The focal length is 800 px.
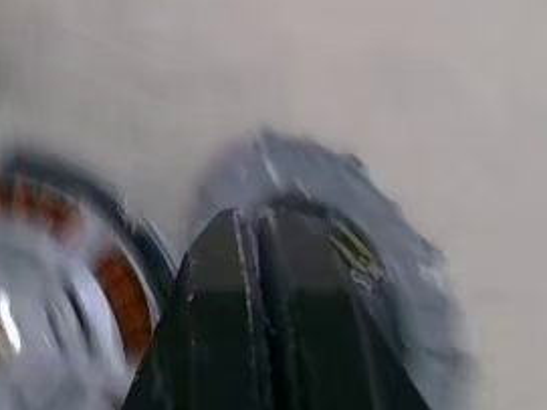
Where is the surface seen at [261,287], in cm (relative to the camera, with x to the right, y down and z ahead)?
(-0.1, 0.8, 8.2)

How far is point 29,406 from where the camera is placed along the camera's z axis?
15.1cm

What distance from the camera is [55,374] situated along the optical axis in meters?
0.155

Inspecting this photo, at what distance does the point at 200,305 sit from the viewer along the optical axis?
0.076 metres

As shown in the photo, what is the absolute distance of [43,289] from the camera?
0.159 meters

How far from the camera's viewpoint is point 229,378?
0.228 feet

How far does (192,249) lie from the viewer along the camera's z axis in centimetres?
8.6

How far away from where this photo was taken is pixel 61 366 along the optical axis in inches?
6.15

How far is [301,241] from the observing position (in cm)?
8.7

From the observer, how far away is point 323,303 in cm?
7.6
